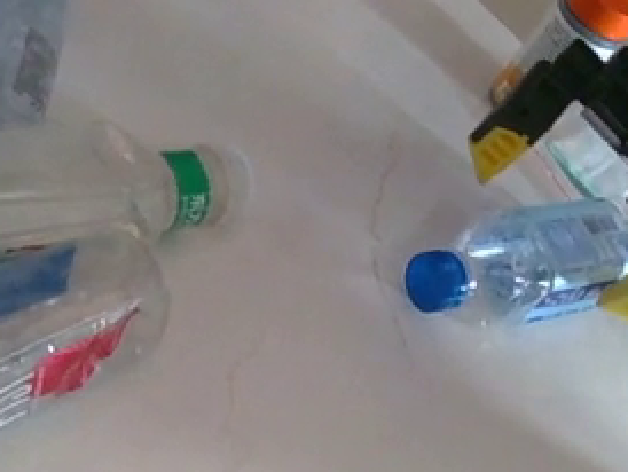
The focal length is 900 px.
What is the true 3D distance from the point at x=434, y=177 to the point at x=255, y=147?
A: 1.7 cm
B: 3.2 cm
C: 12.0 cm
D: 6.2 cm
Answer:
C
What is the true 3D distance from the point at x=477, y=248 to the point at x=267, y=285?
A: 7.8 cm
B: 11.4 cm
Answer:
B
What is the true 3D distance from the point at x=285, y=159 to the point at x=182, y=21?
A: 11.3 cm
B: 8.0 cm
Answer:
A
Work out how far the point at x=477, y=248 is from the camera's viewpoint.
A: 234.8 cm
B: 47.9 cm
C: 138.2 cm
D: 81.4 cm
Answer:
B
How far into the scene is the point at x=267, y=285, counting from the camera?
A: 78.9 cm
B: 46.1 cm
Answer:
B
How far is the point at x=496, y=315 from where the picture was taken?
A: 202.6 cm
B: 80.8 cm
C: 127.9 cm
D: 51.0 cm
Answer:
D
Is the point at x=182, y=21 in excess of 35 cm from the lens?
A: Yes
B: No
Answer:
A
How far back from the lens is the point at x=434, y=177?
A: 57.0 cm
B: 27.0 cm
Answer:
A
